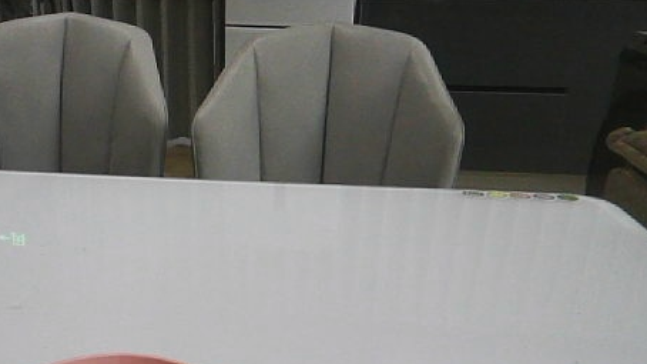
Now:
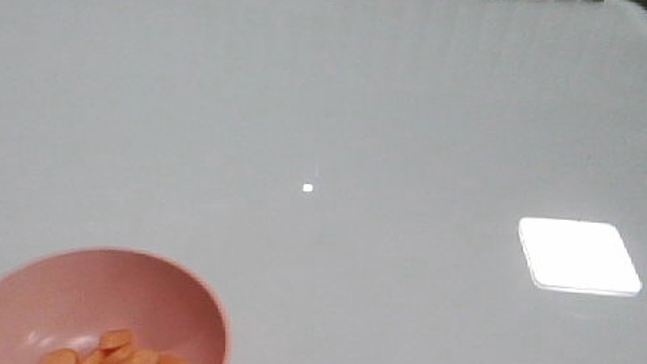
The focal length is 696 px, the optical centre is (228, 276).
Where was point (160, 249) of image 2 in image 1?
out of view
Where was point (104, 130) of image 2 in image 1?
[126, 289]
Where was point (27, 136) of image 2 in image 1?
[55, 292]
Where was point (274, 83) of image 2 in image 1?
[281, 255]
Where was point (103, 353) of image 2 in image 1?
out of view
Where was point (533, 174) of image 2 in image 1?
[528, 325]
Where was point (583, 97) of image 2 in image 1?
[567, 268]
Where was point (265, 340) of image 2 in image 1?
out of view
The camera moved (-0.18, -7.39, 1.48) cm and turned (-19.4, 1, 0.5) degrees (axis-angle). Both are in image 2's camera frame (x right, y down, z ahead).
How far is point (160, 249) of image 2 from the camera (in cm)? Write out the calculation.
Match in image 1: out of view, so can't triangulate
Depth ≈ 45.6 cm
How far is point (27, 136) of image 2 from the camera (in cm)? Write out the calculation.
Match in image 1: (55, 292)
Lens distortion: small
Without the rotation = (55, 292) rotated by (19.4, -1, -0.5) degrees = (32, 50)
Disparity in y = 50 − 136 = -86 px
Pixels from centre = 50 − 276 = -226 px
Depth = (focal length × move down − pixels from centre × move ahead) / disparity = (696 × (-7.39) − (-226) × 1.48) / (-86) = (-5143.44 − (-334.48)) / (-86) = -4808.96 / (-86) = 55.9 cm
